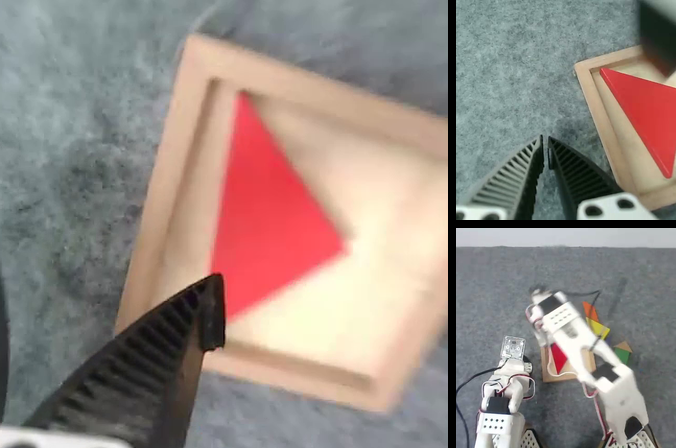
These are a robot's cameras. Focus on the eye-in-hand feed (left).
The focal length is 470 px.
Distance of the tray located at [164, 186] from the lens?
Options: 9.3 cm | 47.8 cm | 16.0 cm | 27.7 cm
16.0 cm
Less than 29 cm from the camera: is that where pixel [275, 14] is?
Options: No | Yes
Yes
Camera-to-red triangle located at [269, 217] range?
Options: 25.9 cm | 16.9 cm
16.9 cm
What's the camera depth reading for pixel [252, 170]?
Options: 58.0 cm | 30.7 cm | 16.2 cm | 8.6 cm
16.2 cm
